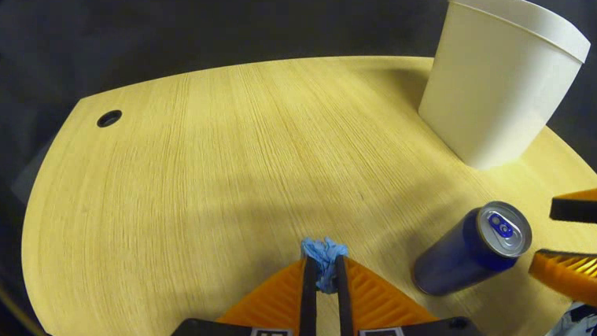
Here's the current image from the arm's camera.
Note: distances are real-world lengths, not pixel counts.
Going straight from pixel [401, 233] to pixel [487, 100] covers twenty-two centimetres.
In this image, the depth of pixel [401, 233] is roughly twenty-five centimetres.
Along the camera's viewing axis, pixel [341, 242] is twenty-four centimetres out.
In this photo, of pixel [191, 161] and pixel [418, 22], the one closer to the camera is pixel [191, 161].
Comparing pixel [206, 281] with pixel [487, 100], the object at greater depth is pixel [487, 100].
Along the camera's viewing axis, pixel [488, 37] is twenty-one centimetres out.
